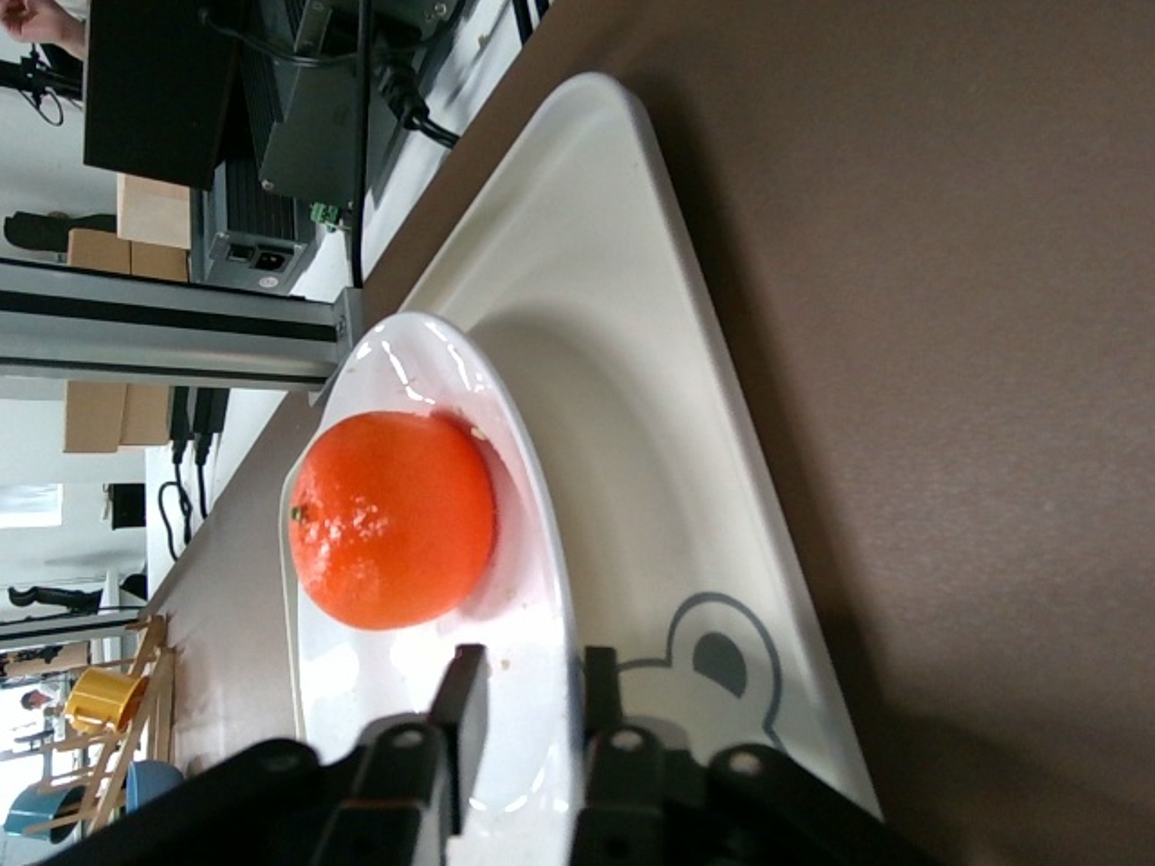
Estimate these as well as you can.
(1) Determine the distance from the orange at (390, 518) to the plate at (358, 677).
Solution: 14.4 centimeters
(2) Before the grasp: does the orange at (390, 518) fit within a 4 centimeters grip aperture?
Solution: no
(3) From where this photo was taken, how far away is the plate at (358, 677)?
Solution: Roughly 31.6 centimeters.
